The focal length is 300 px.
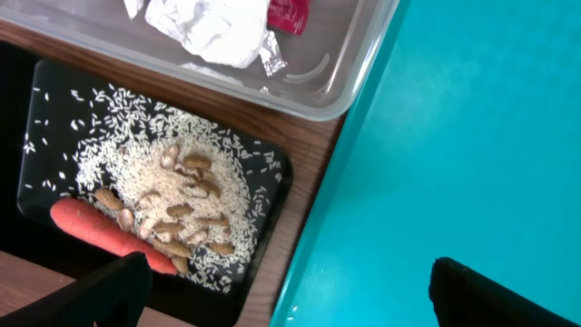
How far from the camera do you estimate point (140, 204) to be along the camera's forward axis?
0.28 m

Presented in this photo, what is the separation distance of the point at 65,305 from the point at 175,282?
0.27 m

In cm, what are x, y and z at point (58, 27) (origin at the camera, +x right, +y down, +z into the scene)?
(-19.2, -11.3, 24.0)

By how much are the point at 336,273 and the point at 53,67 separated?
1.082ft

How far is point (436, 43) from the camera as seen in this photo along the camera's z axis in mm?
236

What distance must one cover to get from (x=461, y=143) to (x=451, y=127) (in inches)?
0.64

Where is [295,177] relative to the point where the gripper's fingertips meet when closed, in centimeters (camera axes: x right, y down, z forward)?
(0.4, -2.2, 17.8)

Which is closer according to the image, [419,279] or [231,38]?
[231,38]

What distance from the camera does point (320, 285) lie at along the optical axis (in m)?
0.29

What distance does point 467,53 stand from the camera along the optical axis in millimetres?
235

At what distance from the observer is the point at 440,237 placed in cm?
27.2

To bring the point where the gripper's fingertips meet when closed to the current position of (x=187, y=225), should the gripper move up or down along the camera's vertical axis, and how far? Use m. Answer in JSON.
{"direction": "down", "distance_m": 0.025}

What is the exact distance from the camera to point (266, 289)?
0.996ft

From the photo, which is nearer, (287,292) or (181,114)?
(181,114)

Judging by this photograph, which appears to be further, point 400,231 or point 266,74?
point 400,231

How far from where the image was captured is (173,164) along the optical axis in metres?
0.27

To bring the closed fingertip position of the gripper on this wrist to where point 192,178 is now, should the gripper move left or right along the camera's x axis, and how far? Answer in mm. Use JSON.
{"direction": "left", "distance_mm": 90}

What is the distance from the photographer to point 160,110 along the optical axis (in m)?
0.27

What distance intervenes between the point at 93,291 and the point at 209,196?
205mm

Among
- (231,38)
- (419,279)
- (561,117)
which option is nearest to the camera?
(231,38)

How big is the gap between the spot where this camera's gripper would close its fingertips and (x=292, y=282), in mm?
217

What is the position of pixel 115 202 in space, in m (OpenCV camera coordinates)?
(-0.173, 0.037, 0.288)

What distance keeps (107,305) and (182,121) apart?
0.702 feet

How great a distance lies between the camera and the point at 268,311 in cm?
30.9

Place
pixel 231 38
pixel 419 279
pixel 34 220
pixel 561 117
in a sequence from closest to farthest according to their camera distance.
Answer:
pixel 231 38
pixel 561 117
pixel 419 279
pixel 34 220

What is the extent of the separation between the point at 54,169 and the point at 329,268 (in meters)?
0.29

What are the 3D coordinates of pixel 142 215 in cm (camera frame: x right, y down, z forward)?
(-14.7, 5.0, 28.8)
